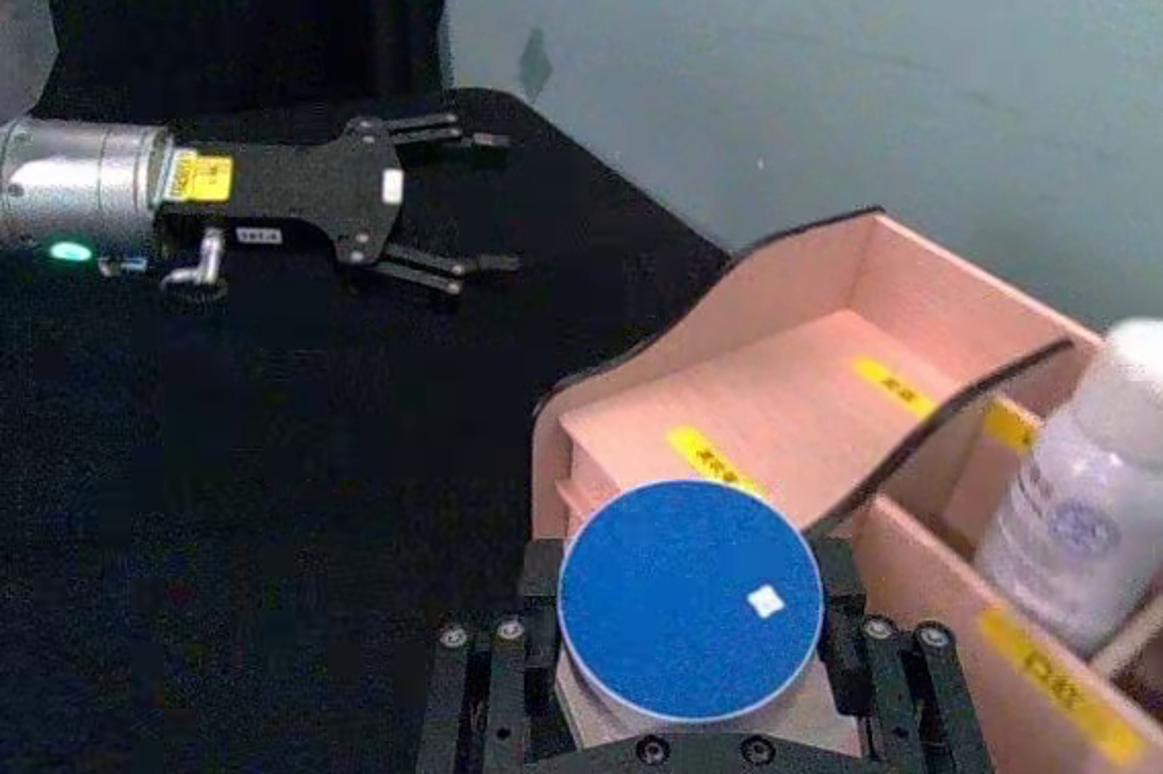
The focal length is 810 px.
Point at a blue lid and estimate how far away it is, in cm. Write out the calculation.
Position in the image: (688, 582)
Edges: (560, 602), (822, 602)
Size in the image = 822 - 560 = 262 px
Real size ~ 4.5 cm
Depth = focal length * real size / size in the image = 810 * 4.5 / 262 = 13.9 cm
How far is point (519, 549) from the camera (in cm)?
37.1
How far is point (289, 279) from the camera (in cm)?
53.3
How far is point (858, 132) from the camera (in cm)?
49.1
